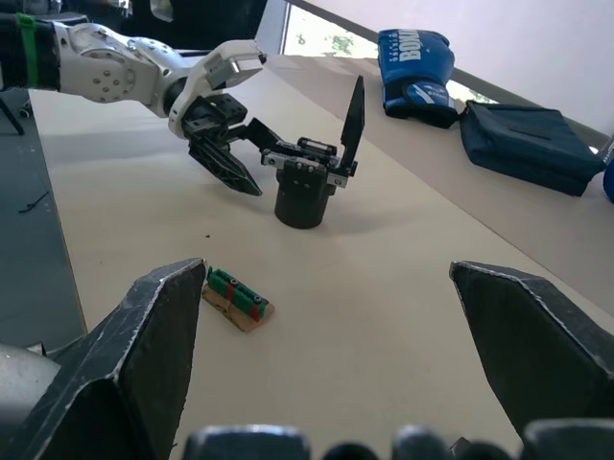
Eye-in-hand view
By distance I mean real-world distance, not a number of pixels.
distance from the spot at pixel [271, 265] to the spot at pixel [415, 372]	5 inches.
true distance the spot at pixel [480, 126] to the spot at pixel [248, 302]	19 inches.
nearer the camera, the spot at pixel [395, 414] or the spot at pixel [271, 265]	The spot at pixel [395, 414].
sensor-to-spot at pixel [282, 233] distance	13 inches.
the spot at pixel [415, 372] range from camera	10 inches.
farther from viewpoint the spot at pixel [480, 126] vs the spot at pixel [285, 373]	The spot at pixel [480, 126].
the spot at pixel [248, 302] distance from viewpoint	10 inches.
